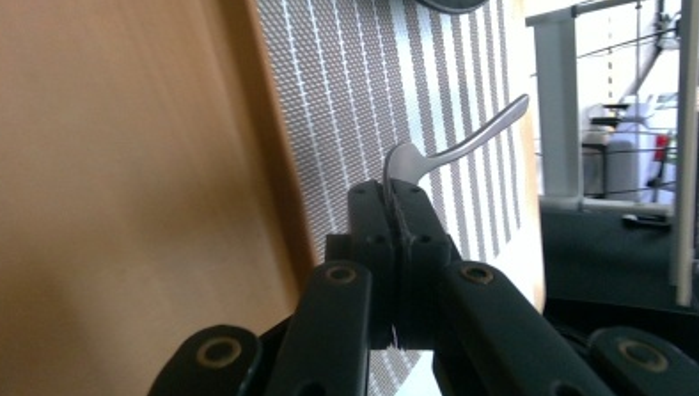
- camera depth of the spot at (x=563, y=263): 1997 mm
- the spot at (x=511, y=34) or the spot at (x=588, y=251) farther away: The spot at (x=588, y=251)
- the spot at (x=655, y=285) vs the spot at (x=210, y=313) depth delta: 1548 mm
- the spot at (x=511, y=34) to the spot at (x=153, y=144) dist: 261 mm
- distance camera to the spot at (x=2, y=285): 78 mm
